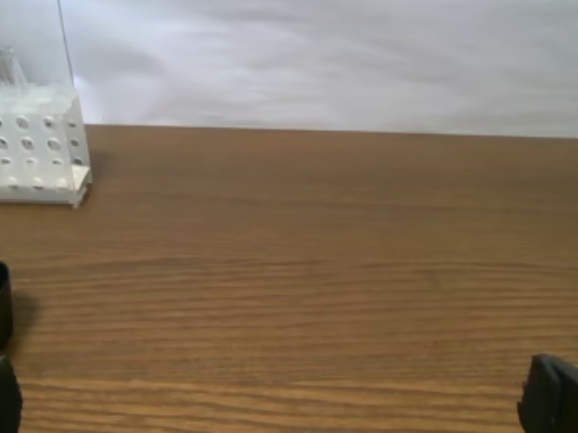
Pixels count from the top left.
[request] i need the depth for point 347,239
[reply] 44.1 cm
[request] i need the depth for the pale backdrop at 398,29
[reply] 57.5 cm
[request] i need the depth for point 317,166
[reply] 55.3 cm
[request] i need the depth for point 242,121
[reply] 62.6 cm
[request] i need the depth for point 510,115
[reply] 63.3 cm
[request] i need the depth for point 137,185
[reply] 50.1 cm
[request] What's the range from the camera to point 378,104?
[reply] 62.1 cm
